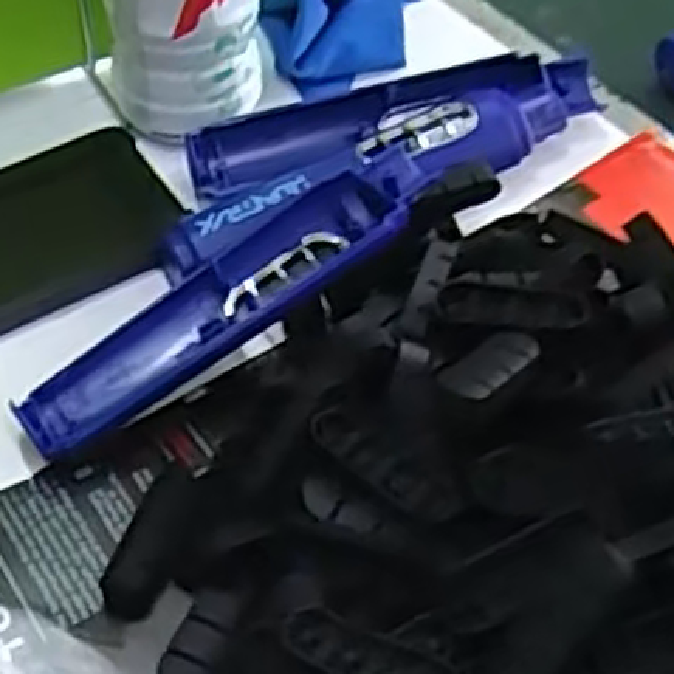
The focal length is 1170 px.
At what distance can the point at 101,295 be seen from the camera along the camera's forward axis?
45.1 cm

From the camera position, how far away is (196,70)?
1.562 ft

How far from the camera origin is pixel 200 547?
0.359 metres

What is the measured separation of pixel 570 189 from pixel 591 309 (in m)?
0.114

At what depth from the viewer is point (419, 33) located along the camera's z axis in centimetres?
58.9

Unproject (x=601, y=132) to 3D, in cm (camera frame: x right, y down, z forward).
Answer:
(11.1, -8.8, 51.7)

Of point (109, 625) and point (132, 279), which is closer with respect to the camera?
point (109, 625)

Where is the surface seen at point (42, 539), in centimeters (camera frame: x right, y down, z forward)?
(-9.7, 6.7, 38.2)

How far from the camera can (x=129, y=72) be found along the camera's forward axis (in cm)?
48.3

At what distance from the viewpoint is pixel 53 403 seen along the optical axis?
0.404 m

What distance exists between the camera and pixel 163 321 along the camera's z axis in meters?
0.419

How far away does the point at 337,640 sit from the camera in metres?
0.328

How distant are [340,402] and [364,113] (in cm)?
17.3

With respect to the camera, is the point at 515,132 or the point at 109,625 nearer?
the point at 109,625

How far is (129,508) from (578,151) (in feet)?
0.816

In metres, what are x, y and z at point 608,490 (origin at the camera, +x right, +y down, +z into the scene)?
(0.072, 0.041, 0.339)

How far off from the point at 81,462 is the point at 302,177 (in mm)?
139

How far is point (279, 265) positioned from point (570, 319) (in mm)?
108

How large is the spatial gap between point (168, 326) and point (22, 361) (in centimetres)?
6.2

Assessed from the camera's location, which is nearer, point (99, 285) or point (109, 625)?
point (109, 625)

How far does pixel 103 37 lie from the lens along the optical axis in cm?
53.4
